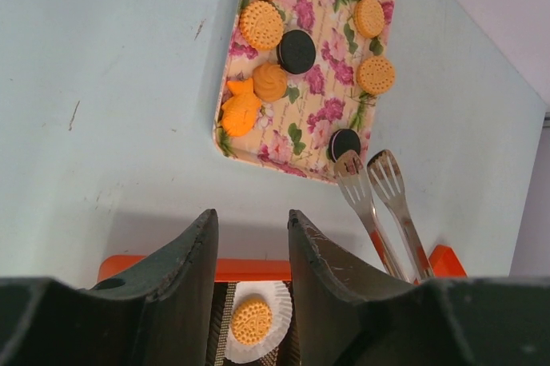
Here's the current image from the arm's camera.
<question>Imagine sliding the orange cookie located at (260, 17) to where the black cookie located at (295, 49) is: how far left/right, up/down and forward/back does it go, by the camera's axes? Report lengths in meters.</question>
<answer>right by 0.038 metres; down by 0.024 metres; forward by 0.024 metres</answer>
<question>Image-space vertical direction needed to move the floral tray located at (323, 105) onto the black cookie located at (295, 49): up or down?</question>
<answer>up</answer>
<question>Check this for me: is the orange cookie located at (260, 17) wider than 0.02 metres? (yes/no)</question>
<answer>yes</answer>
